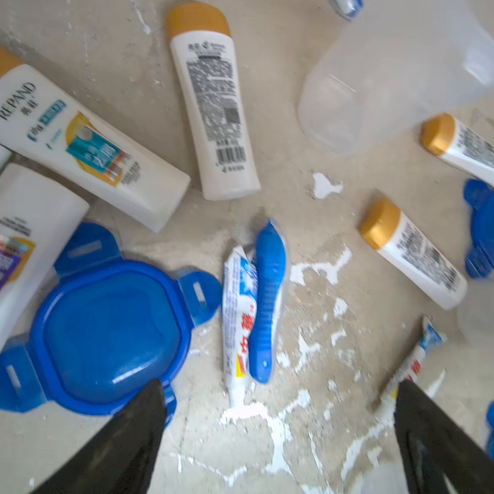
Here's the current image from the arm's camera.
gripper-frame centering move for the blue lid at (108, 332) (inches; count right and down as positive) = [-4.1, 1.5]
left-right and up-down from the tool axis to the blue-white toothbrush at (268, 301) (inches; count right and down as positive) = [-0.3, 1.7]
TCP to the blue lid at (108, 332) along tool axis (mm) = 68
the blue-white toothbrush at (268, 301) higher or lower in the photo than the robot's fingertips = higher
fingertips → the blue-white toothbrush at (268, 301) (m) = 0.109
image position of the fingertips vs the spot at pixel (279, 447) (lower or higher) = higher
